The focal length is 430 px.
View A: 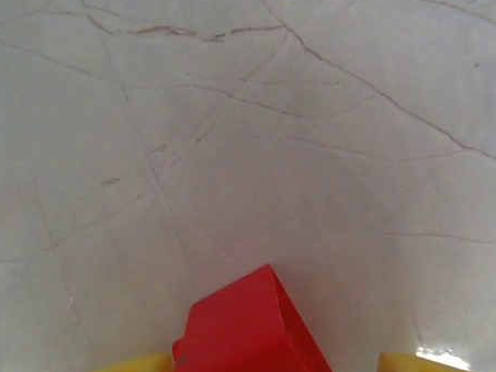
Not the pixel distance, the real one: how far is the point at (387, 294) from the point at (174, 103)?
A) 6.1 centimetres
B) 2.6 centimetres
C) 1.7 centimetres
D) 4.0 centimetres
A
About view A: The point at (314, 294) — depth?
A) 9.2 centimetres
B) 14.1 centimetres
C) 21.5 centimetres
A
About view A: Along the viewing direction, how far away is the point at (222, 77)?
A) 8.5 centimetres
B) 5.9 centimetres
A
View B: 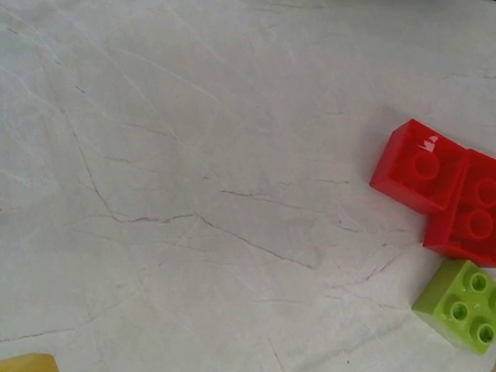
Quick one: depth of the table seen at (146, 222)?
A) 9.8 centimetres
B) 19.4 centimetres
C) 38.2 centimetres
B
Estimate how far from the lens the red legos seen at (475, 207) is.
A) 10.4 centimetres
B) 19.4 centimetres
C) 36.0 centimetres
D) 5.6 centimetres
B
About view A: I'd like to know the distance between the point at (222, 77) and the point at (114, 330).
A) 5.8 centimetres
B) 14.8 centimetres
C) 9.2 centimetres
A
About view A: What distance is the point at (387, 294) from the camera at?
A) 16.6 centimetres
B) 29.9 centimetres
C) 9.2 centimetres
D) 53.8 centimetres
C
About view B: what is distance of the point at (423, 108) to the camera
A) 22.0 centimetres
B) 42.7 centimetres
A
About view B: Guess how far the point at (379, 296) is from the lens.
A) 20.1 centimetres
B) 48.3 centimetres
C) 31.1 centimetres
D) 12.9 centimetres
A
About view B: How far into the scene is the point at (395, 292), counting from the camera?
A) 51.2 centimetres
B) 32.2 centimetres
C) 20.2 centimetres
C
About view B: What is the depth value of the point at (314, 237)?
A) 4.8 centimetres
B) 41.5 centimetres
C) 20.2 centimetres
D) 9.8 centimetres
C
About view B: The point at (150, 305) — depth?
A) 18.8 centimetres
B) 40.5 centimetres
A
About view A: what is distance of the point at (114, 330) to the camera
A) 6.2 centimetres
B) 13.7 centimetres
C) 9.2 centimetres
C
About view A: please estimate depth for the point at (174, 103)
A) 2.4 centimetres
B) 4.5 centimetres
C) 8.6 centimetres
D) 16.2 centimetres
C
